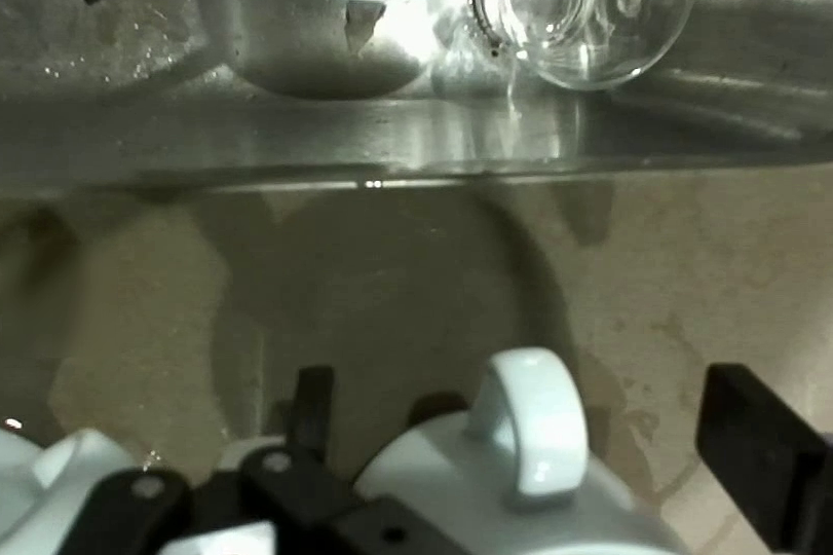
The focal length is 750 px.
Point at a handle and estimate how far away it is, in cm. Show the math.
Location: (525, 416)
Edges: (515, 350), (536, 497)
Size in the image = sqrt((536 - 515)^2 + (497 - 350)^2) = 148 px
Actual size ≈ 3.0 cm
Depth = focal length * actual size / size in the image = 750 * 3.0 / 148 = 15.2 cm
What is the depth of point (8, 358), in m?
0.184
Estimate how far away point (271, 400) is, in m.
0.197
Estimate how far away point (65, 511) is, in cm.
13.5
